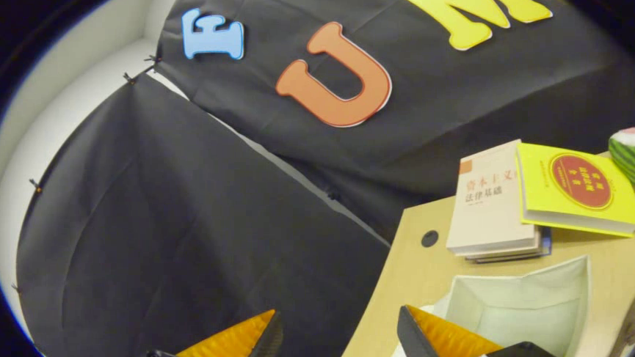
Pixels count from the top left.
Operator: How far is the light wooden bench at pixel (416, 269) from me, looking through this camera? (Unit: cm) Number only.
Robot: 52.9
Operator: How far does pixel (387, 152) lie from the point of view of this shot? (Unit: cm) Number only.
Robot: 67.7
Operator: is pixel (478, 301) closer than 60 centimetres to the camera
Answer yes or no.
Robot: yes
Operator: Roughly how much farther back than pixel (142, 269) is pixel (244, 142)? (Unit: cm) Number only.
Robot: 33.6
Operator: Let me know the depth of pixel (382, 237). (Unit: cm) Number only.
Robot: 101.5
